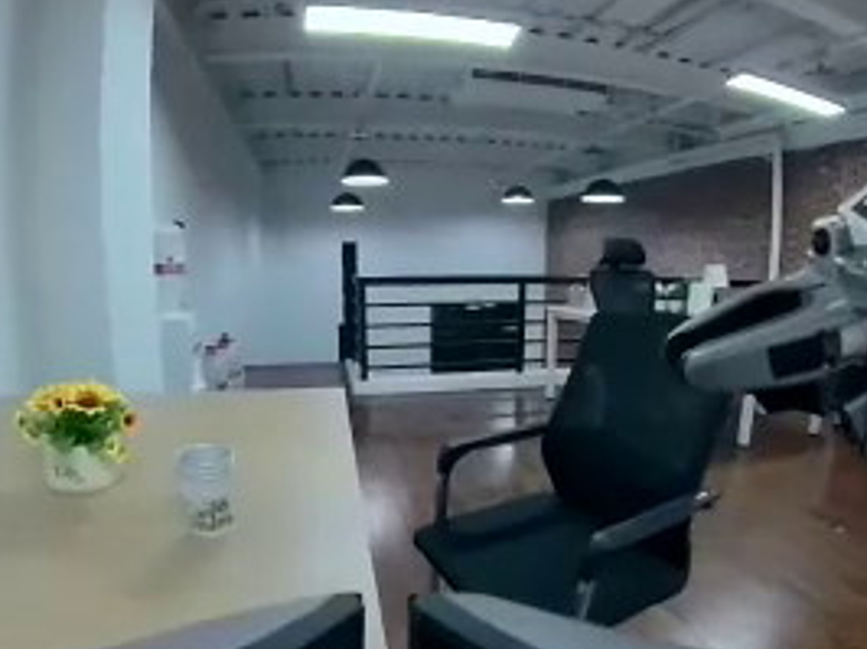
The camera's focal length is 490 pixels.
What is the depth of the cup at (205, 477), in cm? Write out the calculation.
True size ~ 11.3 cm
Opposite edges: (205, 445), (205, 533)
Size in pixels = 533 - 445 = 88 px
Distance = focal length * true size / size in pixels = 490 * 11.3 / 88 = 62.9 cm
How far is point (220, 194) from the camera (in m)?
4.293
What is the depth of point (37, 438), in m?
0.656
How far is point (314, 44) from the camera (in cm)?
337.6
